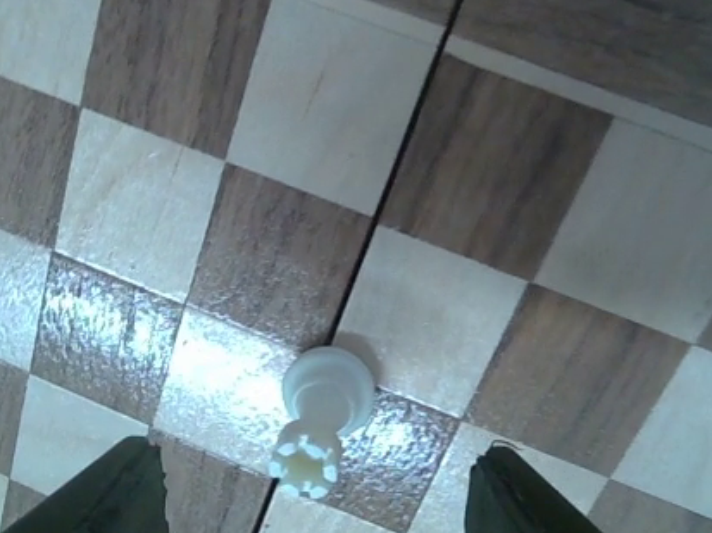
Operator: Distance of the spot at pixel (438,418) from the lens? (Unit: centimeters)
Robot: 13.2 centimeters
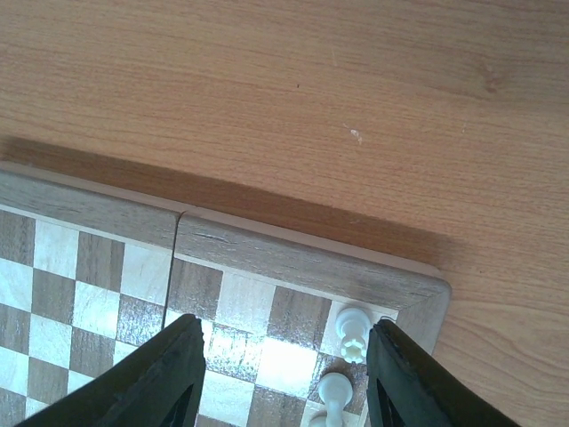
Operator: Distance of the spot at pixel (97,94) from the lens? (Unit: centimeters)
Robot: 20.8 centimeters
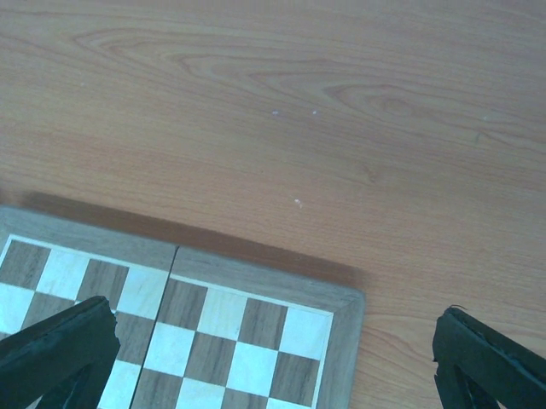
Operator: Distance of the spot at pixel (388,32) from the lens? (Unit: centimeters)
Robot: 32.8 centimeters
